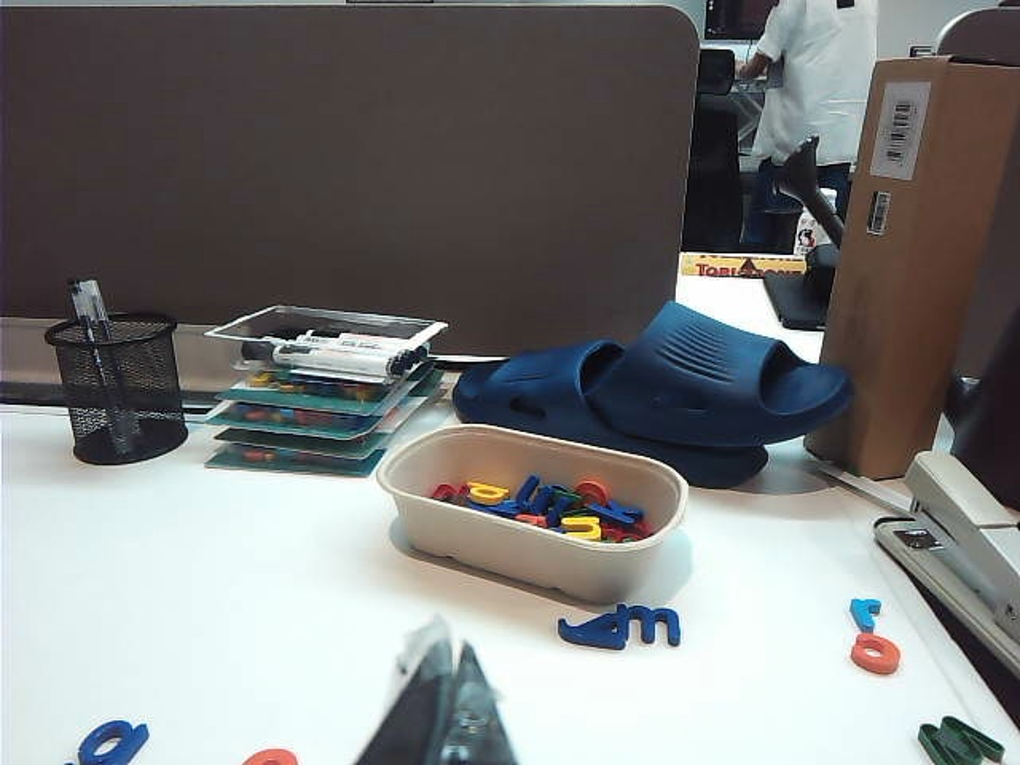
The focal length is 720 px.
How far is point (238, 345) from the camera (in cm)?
60.8
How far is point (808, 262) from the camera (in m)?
1.049
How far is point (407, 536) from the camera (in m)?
0.453
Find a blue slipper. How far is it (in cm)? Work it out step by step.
Location: (698, 381)
Endpoints: (617, 356), (814, 428)
Size in pixels = sqrt((814 - 617)^2 + (428 - 356)^2) = 210 px
Actual size ≈ 14.7 cm
Distance from the camera = focal length * actual size / size in pixels = 720 * 14.7 / 210 = 50.4 cm
